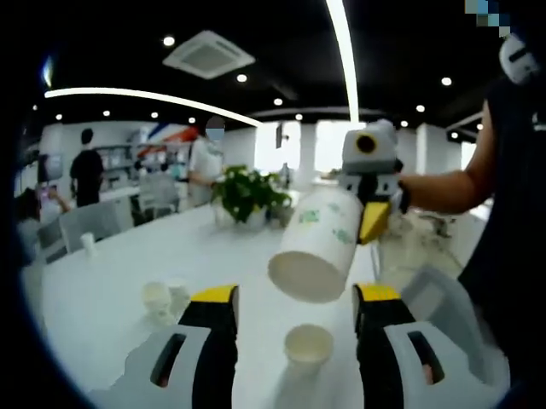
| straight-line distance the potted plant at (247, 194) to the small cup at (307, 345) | 0.6 m. |
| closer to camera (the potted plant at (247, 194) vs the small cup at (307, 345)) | The small cup. |
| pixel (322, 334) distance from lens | 0.2 m. |
